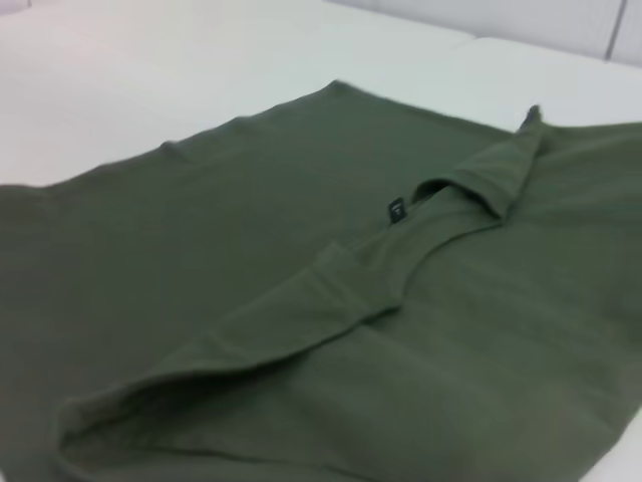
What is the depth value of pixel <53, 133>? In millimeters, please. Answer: I'd estimate 558 millimeters.
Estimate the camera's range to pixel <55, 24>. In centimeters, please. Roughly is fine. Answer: Roughly 86 centimeters from the viewpoint.
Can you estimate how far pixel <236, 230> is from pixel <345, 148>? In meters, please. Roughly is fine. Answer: approx 0.16 meters
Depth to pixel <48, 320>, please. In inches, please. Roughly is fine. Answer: Roughly 13 inches.
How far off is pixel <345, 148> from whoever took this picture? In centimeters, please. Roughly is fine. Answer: Looks like 53 centimeters.
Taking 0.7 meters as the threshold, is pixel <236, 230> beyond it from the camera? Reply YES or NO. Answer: NO
